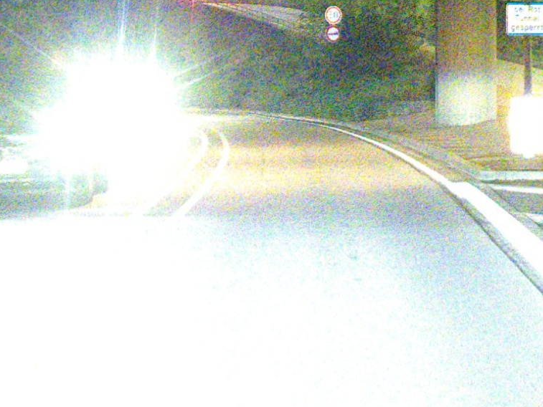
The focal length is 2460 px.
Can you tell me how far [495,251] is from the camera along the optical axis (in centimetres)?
1917

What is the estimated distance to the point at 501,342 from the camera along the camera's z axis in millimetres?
13400

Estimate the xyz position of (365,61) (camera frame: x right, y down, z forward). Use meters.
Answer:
(2.85, -4.30, 74.75)

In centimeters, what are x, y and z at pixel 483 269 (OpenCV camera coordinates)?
(154, 48, 1773)

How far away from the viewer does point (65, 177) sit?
28.8 metres

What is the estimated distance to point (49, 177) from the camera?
28.9 metres

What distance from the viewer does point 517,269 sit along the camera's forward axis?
1767 centimetres

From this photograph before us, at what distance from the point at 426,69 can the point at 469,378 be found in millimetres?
58522

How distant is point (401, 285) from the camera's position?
16.7 metres

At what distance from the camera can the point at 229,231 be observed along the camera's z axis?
73.8ft

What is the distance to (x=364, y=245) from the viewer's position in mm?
20223

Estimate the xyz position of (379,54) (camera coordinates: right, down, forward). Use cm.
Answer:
(324, -447, 7384)

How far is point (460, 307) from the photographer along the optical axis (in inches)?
599
